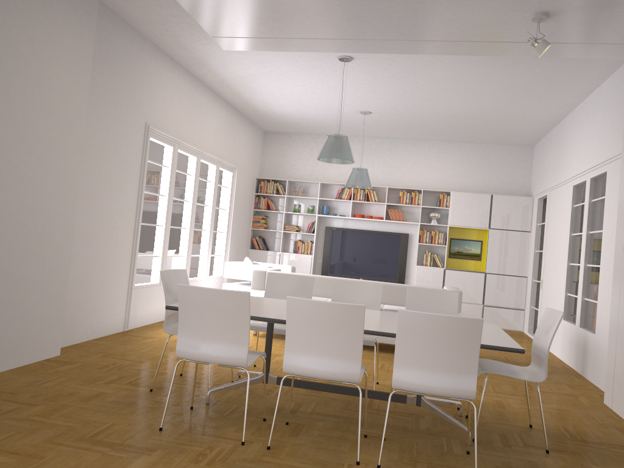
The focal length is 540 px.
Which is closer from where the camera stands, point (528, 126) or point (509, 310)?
point (528, 126)

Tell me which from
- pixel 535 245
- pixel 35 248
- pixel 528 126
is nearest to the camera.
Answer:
pixel 35 248

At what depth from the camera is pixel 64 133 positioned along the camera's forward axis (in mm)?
4830

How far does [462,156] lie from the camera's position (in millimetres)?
10608

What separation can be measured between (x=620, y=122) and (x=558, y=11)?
201cm

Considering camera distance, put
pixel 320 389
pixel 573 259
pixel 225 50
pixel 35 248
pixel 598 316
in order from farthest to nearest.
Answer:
pixel 573 259 → pixel 225 50 → pixel 598 316 → pixel 35 248 → pixel 320 389

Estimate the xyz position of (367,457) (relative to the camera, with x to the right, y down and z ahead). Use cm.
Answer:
(34, 142, 325)

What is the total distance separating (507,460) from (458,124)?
673 centimetres

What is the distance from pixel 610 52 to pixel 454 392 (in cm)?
388

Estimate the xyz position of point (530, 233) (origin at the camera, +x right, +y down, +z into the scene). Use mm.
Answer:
(4009, 191, 9914)

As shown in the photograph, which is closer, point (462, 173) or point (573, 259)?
point (573, 259)

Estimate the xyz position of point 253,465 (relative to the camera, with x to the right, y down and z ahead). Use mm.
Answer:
(-325, 1343, 2985)

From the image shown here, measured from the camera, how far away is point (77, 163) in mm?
5037

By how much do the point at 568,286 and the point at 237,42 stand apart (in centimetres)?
537

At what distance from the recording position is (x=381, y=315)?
4.40 metres

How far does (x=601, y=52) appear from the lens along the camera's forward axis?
517 centimetres

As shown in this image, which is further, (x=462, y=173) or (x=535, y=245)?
(x=462, y=173)

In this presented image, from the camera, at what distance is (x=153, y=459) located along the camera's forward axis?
9.65 feet

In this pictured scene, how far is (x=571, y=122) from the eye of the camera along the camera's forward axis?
25.5ft

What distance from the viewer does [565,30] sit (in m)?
4.75

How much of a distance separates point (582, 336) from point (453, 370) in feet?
13.8

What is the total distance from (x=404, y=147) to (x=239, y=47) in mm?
5565

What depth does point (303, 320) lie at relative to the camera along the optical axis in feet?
10.6
